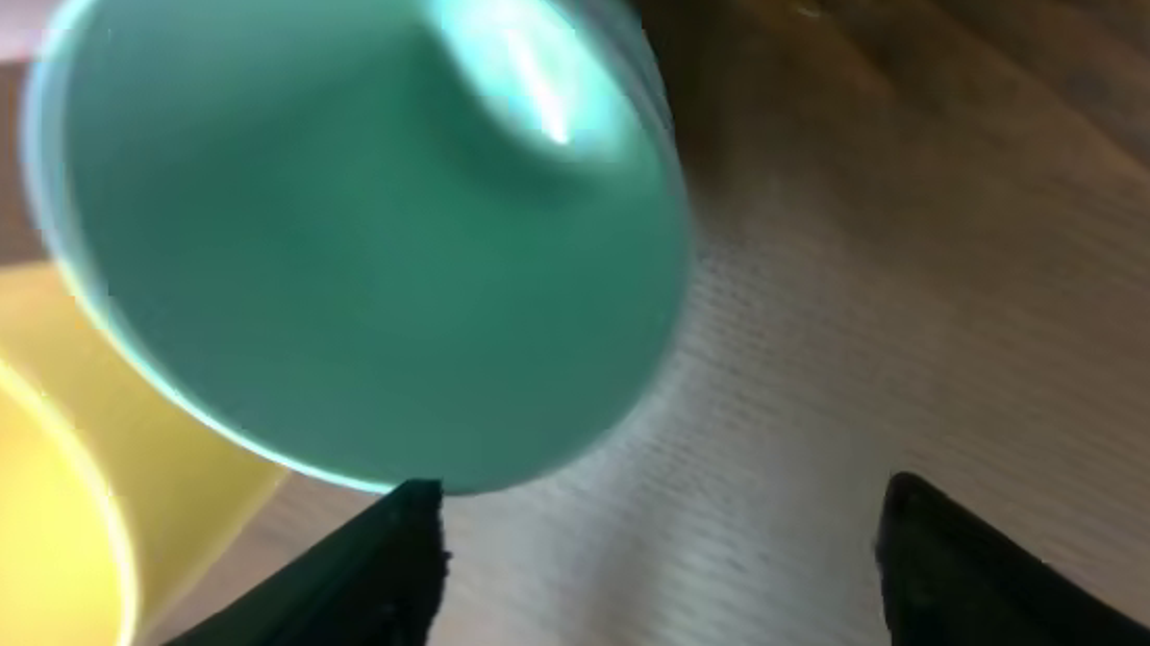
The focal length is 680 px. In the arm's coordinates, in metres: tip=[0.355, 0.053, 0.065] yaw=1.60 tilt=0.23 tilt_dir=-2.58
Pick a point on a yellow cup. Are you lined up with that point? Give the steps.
Yellow cup: pixel (121, 492)
Where the gripper would land: (680, 330)
Error right in the picture ≈ -0.076 m
Error up in the picture ≈ -0.001 m
Picture right, in the arm's axes = (cos(yaw), sin(yaw)) = (cos(1.60), sin(1.60)) = (-0.029, 1.000)
Picture up, in the arm's axes = (-sin(yaw), cos(yaw)) = (-1.000, -0.029)
Move = error right · picture right + error up · picture up = -0.076 · (-0.029, 1.000) + (-0.001) · (-1.000, -0.029) = (0.003, -0.076) m
Goal = tip + move = (0.355, 0.053) + (0.003, -0.076) = (0.358, -0.023) m
Distance to move = √(0.003² + (-0.076)²) = 0.076 m
Lined up (within 0.02 m)? 0.076 ≥ 0.02, so no
